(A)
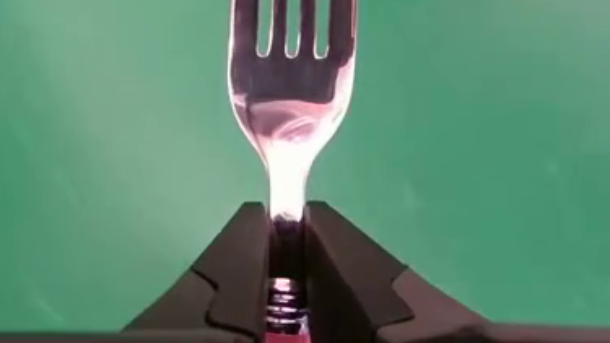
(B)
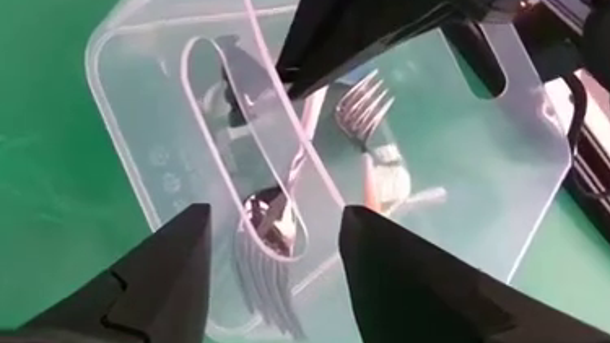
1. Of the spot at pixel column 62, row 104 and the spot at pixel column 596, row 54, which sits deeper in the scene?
The spot at pixel column 62, row 104.
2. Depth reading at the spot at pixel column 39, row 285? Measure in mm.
154 mm.
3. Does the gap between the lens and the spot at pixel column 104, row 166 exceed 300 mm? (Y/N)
N.
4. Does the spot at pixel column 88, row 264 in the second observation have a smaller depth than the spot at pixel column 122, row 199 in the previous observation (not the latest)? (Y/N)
Y.
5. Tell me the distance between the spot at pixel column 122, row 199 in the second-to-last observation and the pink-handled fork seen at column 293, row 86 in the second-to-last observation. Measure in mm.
157 mm.
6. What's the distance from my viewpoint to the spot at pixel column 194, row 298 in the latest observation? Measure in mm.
85 mm.
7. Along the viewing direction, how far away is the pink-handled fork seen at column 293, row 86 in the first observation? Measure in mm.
101 mm.
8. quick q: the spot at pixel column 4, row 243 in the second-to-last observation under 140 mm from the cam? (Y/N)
N.
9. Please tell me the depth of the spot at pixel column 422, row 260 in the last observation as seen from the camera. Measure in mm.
82 mm.
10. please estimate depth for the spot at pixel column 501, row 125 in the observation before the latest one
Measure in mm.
294 mm.
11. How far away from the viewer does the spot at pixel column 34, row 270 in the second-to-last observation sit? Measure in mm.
212 mm.
